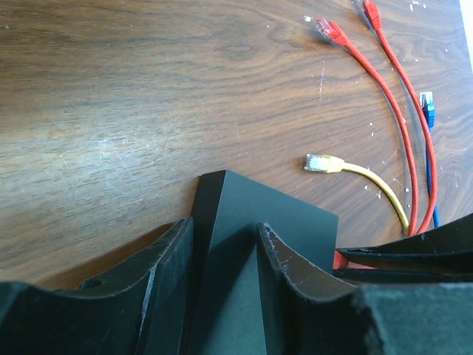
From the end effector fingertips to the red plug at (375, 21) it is 29.4 cm.
